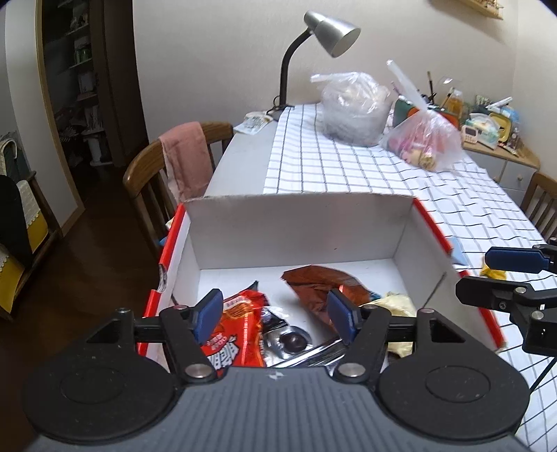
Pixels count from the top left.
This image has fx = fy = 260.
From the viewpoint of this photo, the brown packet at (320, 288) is 26 centimetres away.
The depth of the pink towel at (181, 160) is 72 centimetres.
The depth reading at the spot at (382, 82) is 90 centimetres.
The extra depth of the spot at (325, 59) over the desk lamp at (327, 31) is 27 centimetres.
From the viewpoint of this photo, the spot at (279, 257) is 33 centimetres away.
